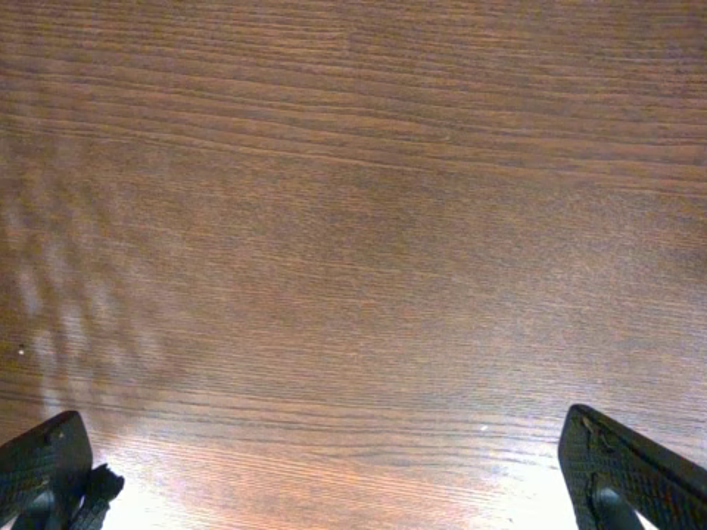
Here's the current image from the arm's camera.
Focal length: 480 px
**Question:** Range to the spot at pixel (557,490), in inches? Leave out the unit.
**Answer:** 10.9

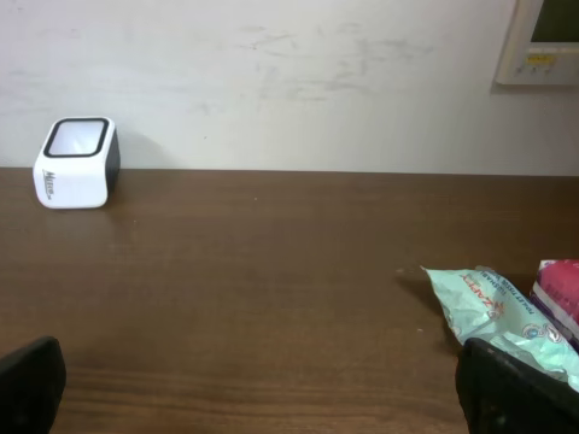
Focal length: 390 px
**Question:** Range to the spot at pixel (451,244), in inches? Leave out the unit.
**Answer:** 18.4

